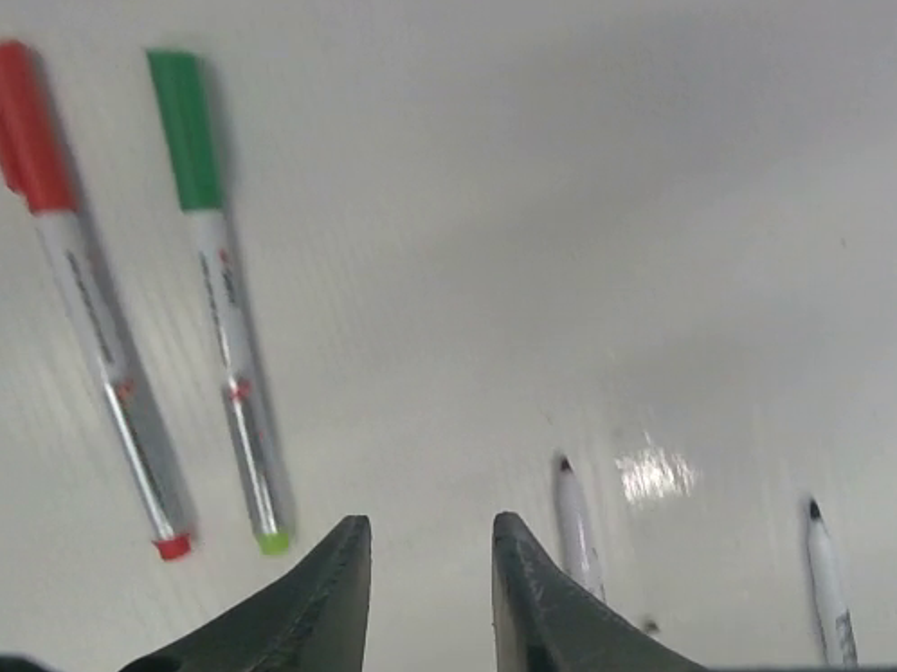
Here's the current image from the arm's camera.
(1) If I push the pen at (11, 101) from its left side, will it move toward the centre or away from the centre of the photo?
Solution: Toward the centre.
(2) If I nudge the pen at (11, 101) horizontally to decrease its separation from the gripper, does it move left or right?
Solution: Right.
